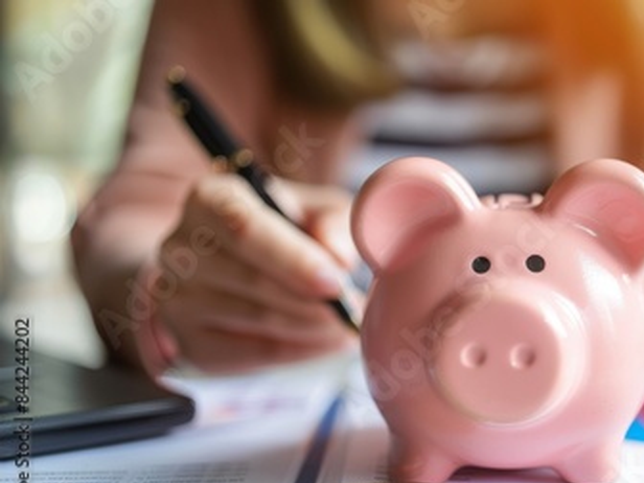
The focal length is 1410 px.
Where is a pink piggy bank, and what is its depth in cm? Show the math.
Location: (508, 319)
Opposite edges: (505, 468), (512, 196)
Size in the image = √((512 - 505)² + (468 - 196)²) = 272 px
Real size ≈ 7.0 cm
Depth = focal length · real size / size in the image = 1410 · 7.0 / 272 = 36.3 cm
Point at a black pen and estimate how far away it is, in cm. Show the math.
Location: (232, 158)
Opposite edges: (169, 73), (359, 324)
Size in the image = √((359 - 169)² + (324 - 73)²) = 315 px
Real size ≈ 11.0 cm
Depth = focal length · real size / size in the image = 1410 · 11.0 / 315 = 49.2 cm
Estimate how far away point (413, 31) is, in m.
0.623
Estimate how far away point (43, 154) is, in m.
0.639
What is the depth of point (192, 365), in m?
0.584
